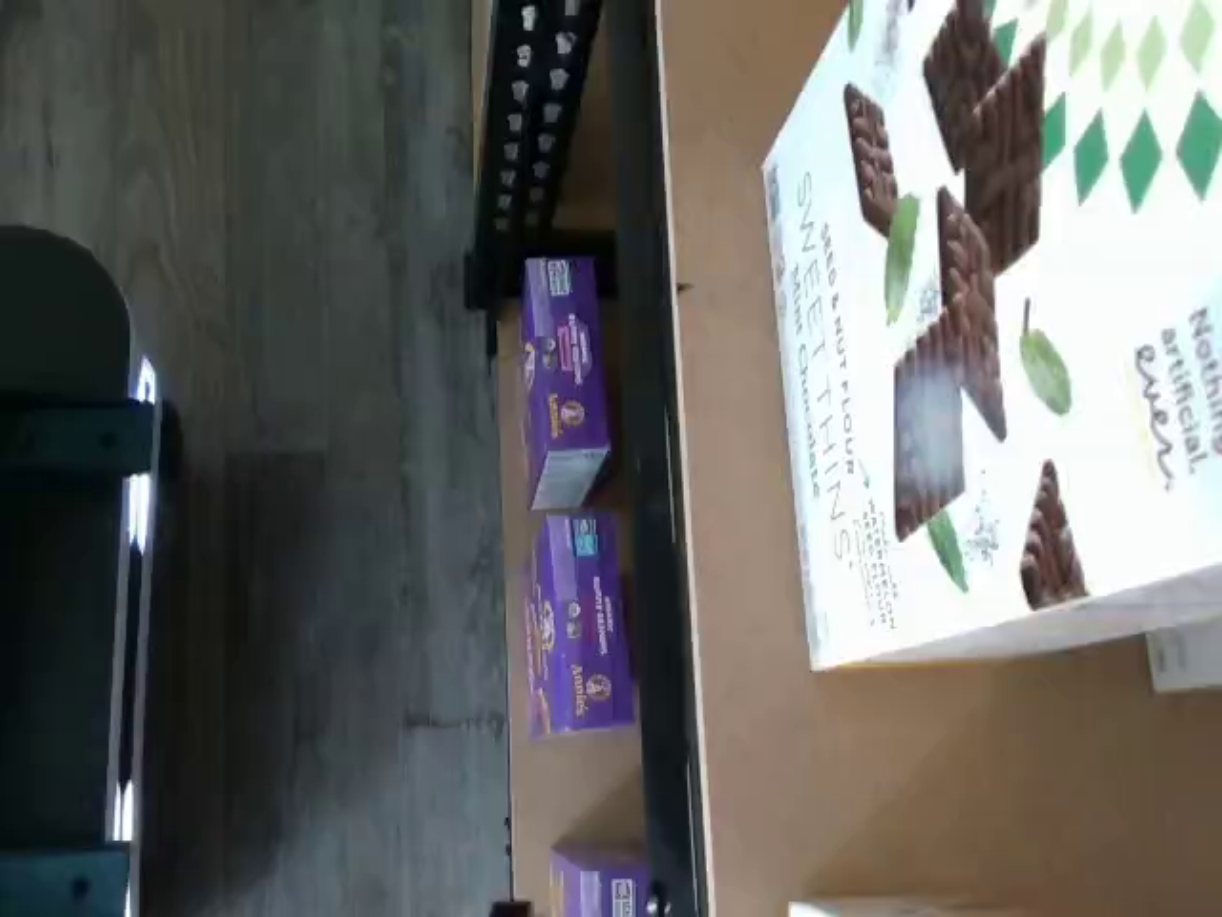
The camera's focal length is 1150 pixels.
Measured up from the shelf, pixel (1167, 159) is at 16 cm.
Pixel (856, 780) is 0 cm above the shelf.
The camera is 28 cm above the shelf.
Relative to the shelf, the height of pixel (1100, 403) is 14 cm.
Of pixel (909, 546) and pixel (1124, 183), pixel (909, 546) is lower.
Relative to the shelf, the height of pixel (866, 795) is 0 cm.
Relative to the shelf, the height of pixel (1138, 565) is 14 cm.
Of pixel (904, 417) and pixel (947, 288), pixel (904, 417) is lower.
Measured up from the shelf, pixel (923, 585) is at 7 cm.
